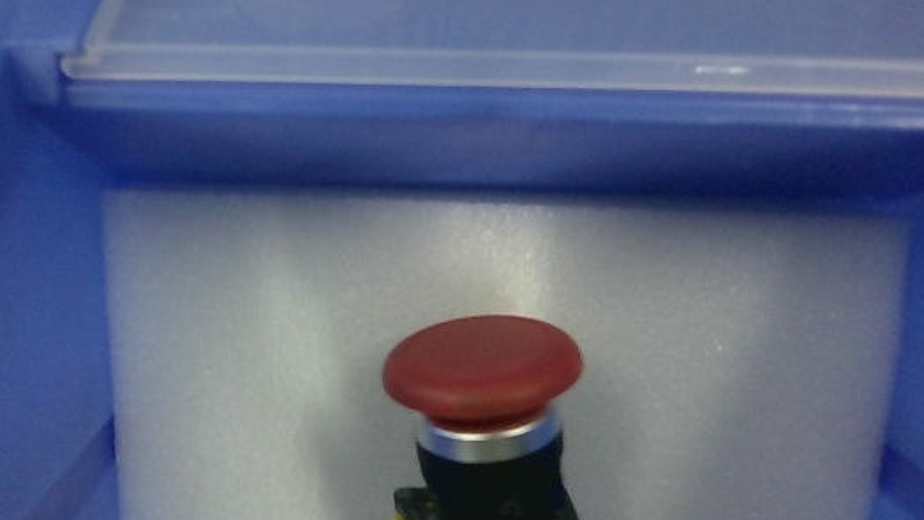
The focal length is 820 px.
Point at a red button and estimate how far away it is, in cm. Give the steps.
Pixel: (478, 374)
Endpoints: (383, 373), (579, 373)
Span in pixels = 579 − 383 = 196 px
Real span ≈ 4.0 cm
Distance from the camera = focal length × real span / span in pixels = 820 × 4.0 / 196 = 16.7 cm
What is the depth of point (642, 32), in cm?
13.9
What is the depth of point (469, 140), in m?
0.147
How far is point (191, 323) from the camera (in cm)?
18.4
